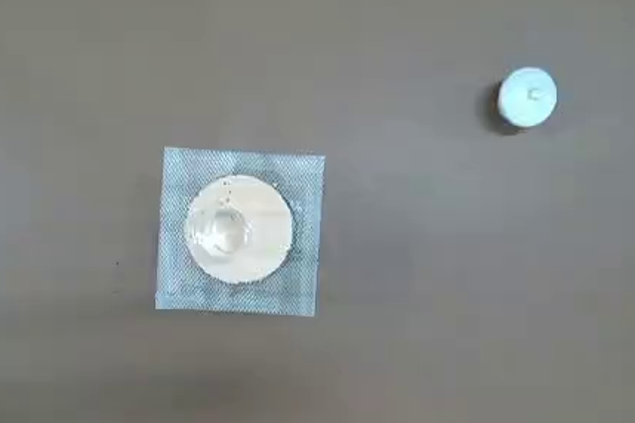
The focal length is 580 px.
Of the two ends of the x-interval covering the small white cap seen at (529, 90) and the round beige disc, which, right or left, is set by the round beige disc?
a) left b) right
a

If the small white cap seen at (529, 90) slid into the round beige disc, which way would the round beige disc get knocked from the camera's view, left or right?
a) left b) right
a

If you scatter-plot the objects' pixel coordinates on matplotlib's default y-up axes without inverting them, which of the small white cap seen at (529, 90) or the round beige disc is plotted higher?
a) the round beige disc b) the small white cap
a

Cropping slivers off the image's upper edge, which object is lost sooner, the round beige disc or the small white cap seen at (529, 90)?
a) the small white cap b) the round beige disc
a

